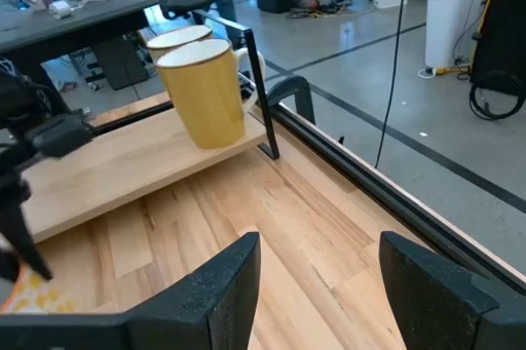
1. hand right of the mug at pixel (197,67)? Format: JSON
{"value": true}
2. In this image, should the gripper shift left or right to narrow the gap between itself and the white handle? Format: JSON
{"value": "left"}
